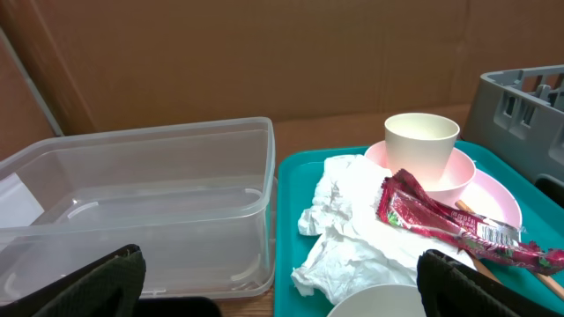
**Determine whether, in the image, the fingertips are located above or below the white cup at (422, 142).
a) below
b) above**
a) below

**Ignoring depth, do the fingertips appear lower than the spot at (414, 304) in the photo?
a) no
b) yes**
a) no

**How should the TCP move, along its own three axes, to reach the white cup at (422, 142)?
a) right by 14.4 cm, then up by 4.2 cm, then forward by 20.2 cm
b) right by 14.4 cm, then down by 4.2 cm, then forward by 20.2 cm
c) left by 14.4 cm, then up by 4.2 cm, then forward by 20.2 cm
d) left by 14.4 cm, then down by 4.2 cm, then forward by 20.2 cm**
b) right by 14.4 cm, then down by 4.2 cm, then forward by 20.2 cm

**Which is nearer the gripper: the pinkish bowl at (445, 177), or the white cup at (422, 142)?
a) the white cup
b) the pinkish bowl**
a) the white cup

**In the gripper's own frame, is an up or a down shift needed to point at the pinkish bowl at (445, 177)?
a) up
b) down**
b) down

